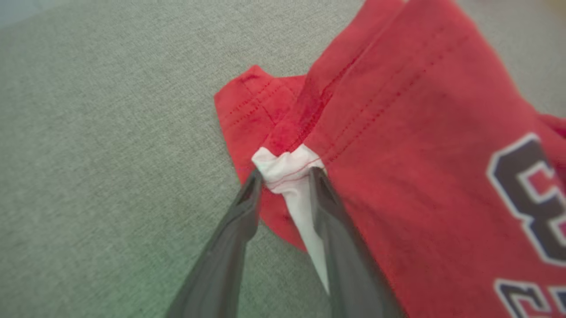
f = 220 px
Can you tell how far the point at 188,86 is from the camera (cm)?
12.5 centimetres
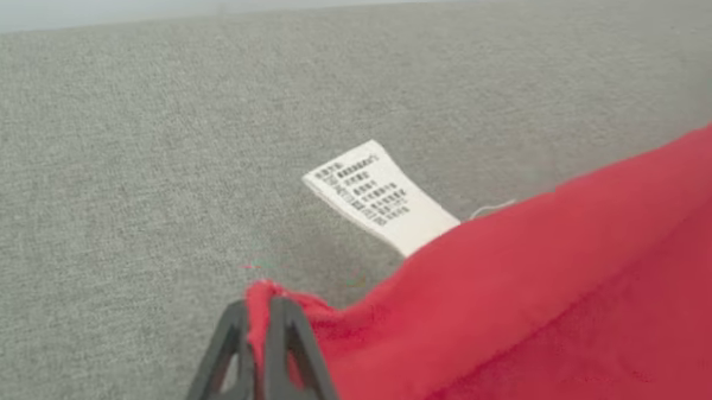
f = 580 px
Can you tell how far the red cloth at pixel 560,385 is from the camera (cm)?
17.0 centimetres
